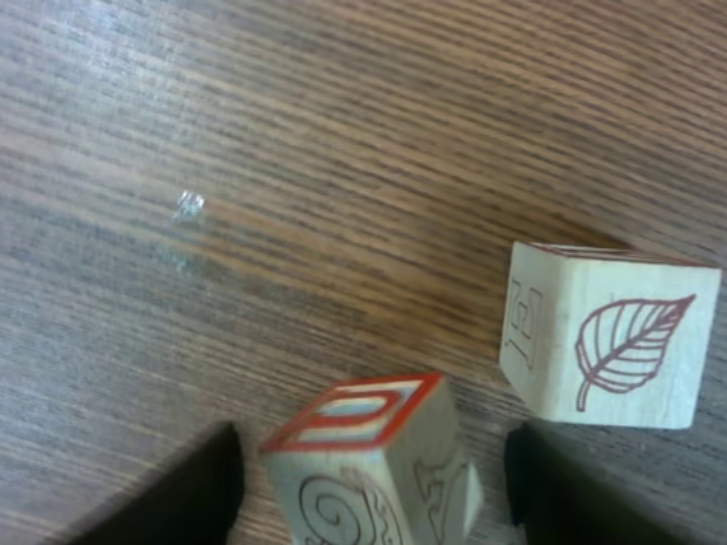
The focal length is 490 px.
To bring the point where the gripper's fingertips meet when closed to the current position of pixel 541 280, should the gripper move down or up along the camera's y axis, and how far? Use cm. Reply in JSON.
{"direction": "up", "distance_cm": 3.2}

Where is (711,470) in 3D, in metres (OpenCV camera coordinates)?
(0.089, 0.051, 0.122)

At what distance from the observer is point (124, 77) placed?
0.365ft

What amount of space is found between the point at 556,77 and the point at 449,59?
0.025 metres

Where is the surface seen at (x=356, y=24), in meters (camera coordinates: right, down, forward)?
(-0.001, -0.055, 0.108)

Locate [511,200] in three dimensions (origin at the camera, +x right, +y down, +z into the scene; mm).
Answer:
(34, -17, 113)

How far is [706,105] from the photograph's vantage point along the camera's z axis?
10.8 cm

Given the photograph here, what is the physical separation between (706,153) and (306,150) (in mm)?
92

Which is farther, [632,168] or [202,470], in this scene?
[632,168]

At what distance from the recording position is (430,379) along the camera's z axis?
0.365ft

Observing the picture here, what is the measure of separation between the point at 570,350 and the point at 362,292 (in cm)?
5.0

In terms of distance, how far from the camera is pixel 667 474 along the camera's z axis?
0.400 ft

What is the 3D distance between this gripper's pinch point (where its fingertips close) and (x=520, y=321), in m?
0.039

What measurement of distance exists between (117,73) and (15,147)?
0.096 feet

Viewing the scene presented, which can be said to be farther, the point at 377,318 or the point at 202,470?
the point at 377,318

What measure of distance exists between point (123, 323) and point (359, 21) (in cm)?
8.9

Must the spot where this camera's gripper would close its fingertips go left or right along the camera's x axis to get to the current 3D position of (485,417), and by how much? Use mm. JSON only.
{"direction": "right", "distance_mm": 28}

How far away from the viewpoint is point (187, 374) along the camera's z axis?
0.121 metres

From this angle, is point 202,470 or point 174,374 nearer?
point 202,470

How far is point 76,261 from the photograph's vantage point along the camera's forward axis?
11.8cm

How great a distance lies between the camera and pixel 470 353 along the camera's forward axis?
4.66 inches

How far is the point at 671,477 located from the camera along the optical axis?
0.122 meters

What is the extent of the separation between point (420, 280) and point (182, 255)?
0.056 meters

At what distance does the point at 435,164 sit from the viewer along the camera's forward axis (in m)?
0.112

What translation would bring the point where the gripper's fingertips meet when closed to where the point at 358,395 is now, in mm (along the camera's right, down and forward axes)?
(-4, -7, 11)
